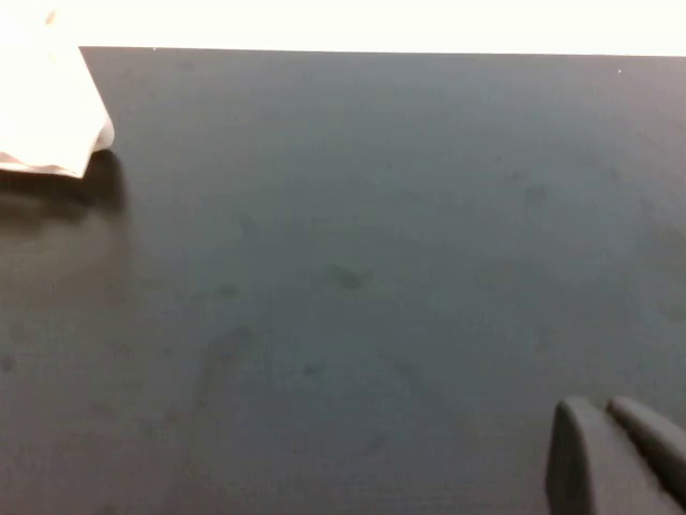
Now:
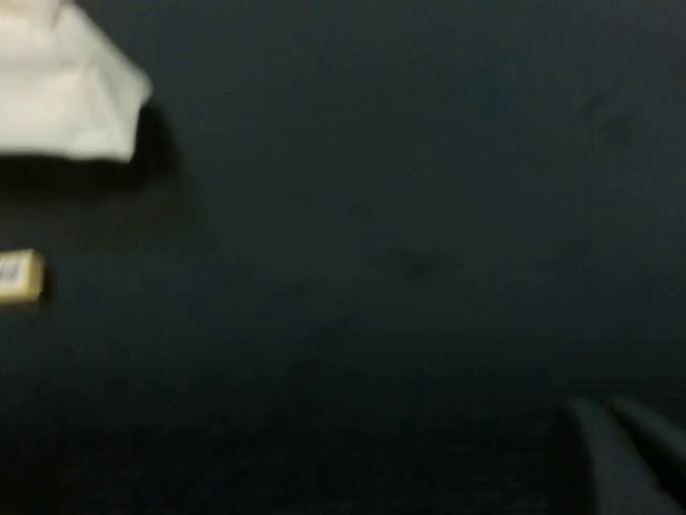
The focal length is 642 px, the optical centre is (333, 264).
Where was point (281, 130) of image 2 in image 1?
[221, 163]
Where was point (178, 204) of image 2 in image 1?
[110, 203]
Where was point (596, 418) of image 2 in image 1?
on the gripper
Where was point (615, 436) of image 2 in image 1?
on the gripper
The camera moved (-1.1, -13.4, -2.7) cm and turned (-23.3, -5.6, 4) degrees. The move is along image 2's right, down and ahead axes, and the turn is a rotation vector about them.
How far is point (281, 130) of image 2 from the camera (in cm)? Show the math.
Match in image 1: (221, 163)
Lens distortion: small
Without the rotation = (221, 163) rotated by (23.3, 5.6, -4) degrees = (255, -129)
Shift in y = -129 − 130 = -259 px
Pixels from centre = -129 − 264 = -393 px
Depth = (focal length × move down − pixels from centre × move ahead) ÷ shift = (642 × (-13.4) − (-393) × (-2.7)) ÷ (-259) = (-8602.8 − 1061.1) ÷ (-259) = -9663.9 ÷ (-259) = 37.3 cm
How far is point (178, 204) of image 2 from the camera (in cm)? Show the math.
Match in image 1: (110, 203)
Lens distortion: small
Without the rotation = (110, 203) rotated by (23.3, 5.6, -4) degrees = (142, -65)
Shift in y = -65 − 204 = -269 px
Pixels from centre = -65 − 264 = -329 px
Depth = (focal length × move down − pixels from centre × move ahead) ÷ shift = (642 × (-13.4) − (-329) × (-2.7)) ÷ (-269) = (-8602.8 − 888.3) ÷ (-269) = -9491.1 ÷ (-269) = 35.3 cm
